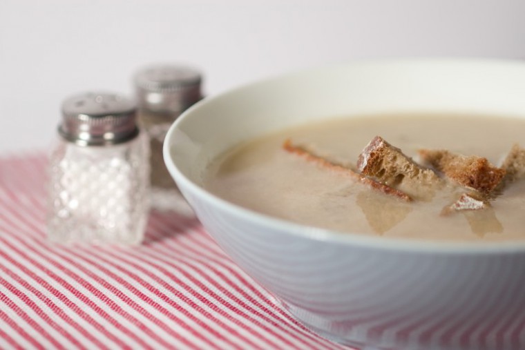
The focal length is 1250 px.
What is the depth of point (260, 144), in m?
0.533
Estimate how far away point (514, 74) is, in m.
0.566
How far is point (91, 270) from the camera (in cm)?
51.2
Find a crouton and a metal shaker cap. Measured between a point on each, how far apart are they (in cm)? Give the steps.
Crouton: pixel (343, 170), depth ~ 48.4 cm
Metal shaker cap: pixel (98, 119), depth ~ 54.2 cm
Offset across the image ~ 10.5 cm
Depth offset = 54.2 - 48.4 = 5.8 cm
Distance = sqrt(offset across the image**2 + depth offset**2) = sqrt(10.5**2 + 5.8**2) = 12.0 cm
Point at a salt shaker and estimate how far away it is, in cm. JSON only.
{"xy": [99, 172], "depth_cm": 55.5}
